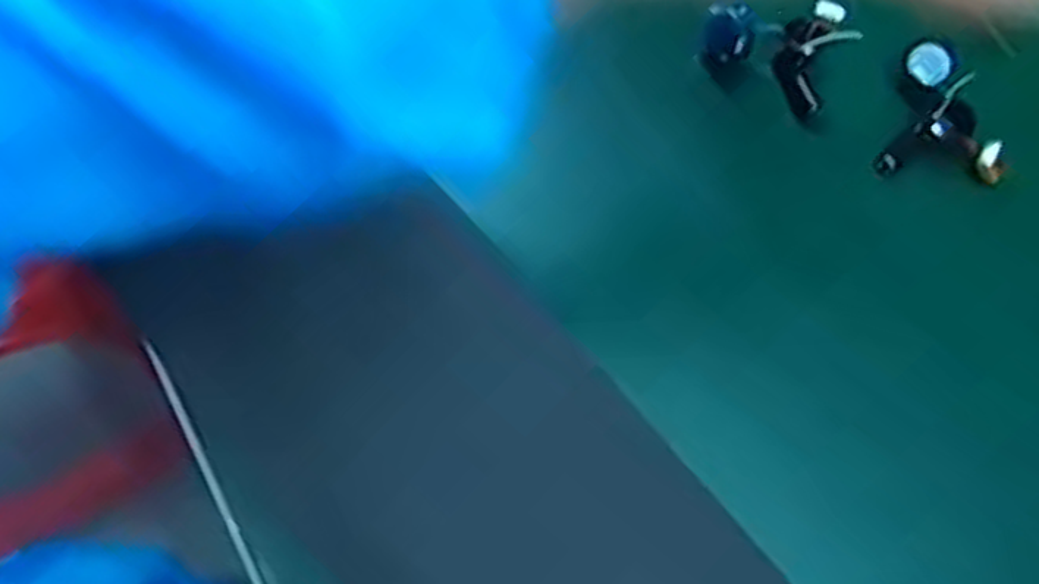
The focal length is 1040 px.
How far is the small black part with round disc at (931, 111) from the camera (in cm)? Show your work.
Edge pixels: (919, 39), (996, 184)
True span ≈ 4.8 cm
Span in the image = √((996 − 919)² + (184 − 39)²) = 164 px
Depth = focal length × true span ÷ span in the image = 1040 × 4.8 ÷ 164 = 30.4 cm
